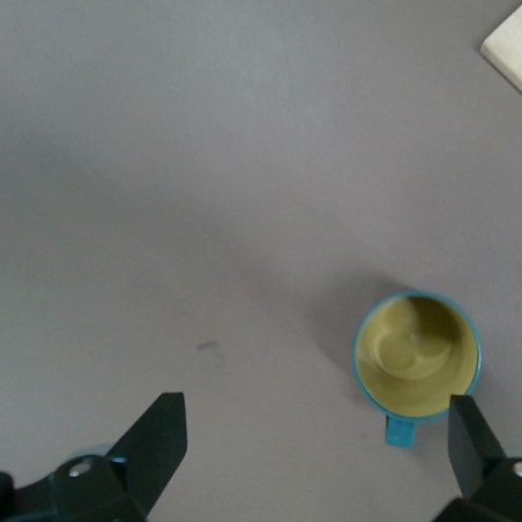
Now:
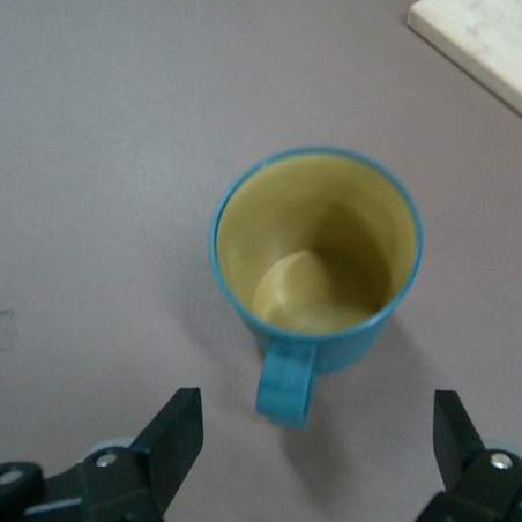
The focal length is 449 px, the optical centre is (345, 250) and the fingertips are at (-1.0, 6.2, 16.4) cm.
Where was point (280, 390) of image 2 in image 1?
[397, 435]
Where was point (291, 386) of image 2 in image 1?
[404, 434]
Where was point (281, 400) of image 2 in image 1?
[399, 439]
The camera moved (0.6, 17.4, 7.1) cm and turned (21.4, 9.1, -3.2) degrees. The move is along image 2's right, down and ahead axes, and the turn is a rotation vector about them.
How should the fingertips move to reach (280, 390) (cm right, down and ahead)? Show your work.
In image 1: (397, 435)
Lens distortion: small
Without the rotation = (397, 435) rotated by (-21.4, -9.1, 3.2) degrees = (310, 680)
Disparity in y = 680 - 390 = 290 px
Pixels from centre = 680 - 250 = 430 px
Depth = (focal length * move down - pixels from centre * move ahead) / disparity = (449 * 17.4 - 430 * 7.1) / 290 = (7812.6 - 3053) / 290 = 4759.6 / 290 = 16.4 cm
Right of the camera = (x - centre x) * depth / focal length = (280 - 345) * 16.4 / 449 = -2.4 cm
Down from the camera = (y - centre y) * depth / focal length = (390 - 250) * 16.4 / 449 = 5.1 cm
From the fingertips = (right, down, depth) - fingertips = (-2.4, 5.1, 16.4) - (-1.0, 6.2, 16.4) = (-1.4, -1.1, 0.0) cm
Between the fingers? maybe
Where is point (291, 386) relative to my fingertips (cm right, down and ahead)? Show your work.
In image 1: (404, 434)
Lens distortion: small
Without the rotation = (404, 434) rotated by (-21.4, -9.1, 3.2) degrees = (319, 678)
Disparity in y = 678 - 386 = 292 px
Pixels from centre = 678 - 250 = 428 px
Depth = (focal length * move down - pixels from centre * move ahead) / disparity = (449 * 17.4 - 428 * 7.1) / 292 = (7812.6 - 3038.8) / 292 = 4773.8 / 292 = 16.3 cm
Right of the camera = (x - centre x) * depth / focal length = (291 - 345) * 16.3 / 449 = -2.0 cm
Down from the camera = (y - centre y) * depth / focal length = (386 - 250) * 16.3 / 449 = 4.9 cm
From the fingertips = (right, down, depth) - fingertips = (-2.0, 4.9, 16.3) - (-1.0, 6.2, 16.4) = (-1.0, -1.3, -0.1) cm
Between the fingers? maybe
